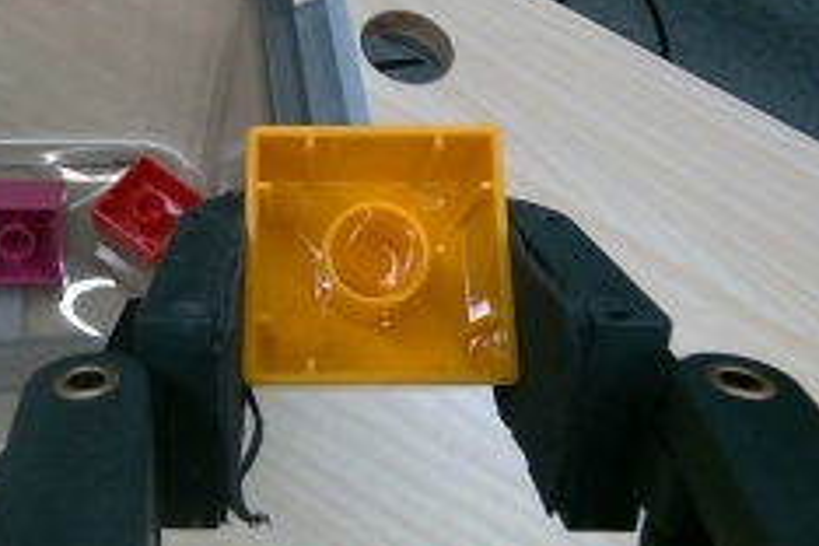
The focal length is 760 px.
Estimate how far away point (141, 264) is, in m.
0.30
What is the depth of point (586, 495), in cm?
7.6
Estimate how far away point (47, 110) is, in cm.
31.9
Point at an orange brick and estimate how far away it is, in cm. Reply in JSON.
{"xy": [379, 257], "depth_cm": 9.5}
